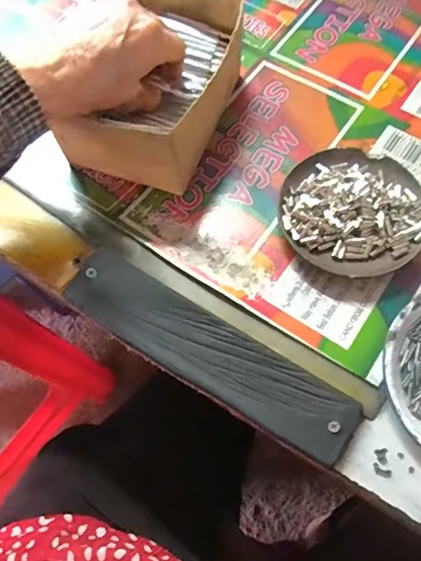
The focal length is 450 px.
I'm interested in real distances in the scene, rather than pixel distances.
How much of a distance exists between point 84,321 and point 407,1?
82.4cm

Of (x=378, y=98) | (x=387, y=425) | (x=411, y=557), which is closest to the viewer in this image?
(x=387, y=425)

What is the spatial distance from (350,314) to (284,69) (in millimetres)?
253

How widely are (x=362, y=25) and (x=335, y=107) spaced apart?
11.0 cm

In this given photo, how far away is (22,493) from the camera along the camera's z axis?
0.450 m

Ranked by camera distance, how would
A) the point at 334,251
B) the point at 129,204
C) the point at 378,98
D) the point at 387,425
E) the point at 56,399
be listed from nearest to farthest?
1. the point at 387,425
2. the point at 334,251
3. the point at 129,204
4. the point at 378,98
5. the point at 56,399

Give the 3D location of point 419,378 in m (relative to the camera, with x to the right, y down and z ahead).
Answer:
(0.146, 0.069, 0.300)

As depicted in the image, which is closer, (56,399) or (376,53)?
(376,53)

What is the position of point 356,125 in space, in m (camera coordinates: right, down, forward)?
(0.130, -0.136, 0.407)

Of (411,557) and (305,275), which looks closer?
(305,275)

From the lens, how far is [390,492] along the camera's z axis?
10.84 inches

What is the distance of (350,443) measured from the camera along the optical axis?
0.948 feet

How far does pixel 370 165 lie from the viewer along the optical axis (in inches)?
14.52

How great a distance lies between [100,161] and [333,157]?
192mm

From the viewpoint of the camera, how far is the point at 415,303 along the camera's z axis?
31.6 centimetres

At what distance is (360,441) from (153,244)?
0.699 feet

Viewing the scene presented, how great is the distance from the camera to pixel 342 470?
0.281 meters

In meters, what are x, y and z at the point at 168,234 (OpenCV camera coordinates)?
(-0.033, -0.036, 0.367)

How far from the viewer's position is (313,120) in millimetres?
410

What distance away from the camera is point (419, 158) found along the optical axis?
38.8cm

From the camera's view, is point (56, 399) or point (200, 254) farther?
point (56, 399)

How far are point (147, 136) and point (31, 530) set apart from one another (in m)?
0.354

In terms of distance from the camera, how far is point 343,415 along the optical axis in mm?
286
